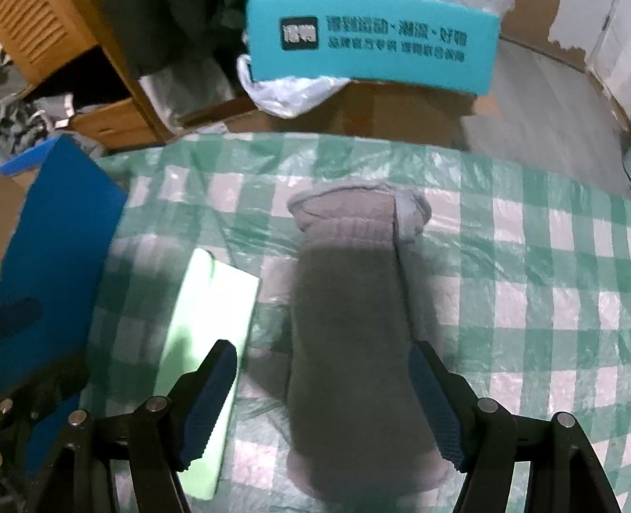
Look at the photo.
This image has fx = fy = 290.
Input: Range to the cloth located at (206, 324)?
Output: The depth is 7.9 inches.
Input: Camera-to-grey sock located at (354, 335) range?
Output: It's about 6.2 inches away.
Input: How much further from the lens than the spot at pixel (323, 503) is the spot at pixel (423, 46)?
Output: It's 5.9 inches farther away.
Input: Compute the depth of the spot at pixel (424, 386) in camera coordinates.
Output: Estimated at 3.6 inches.
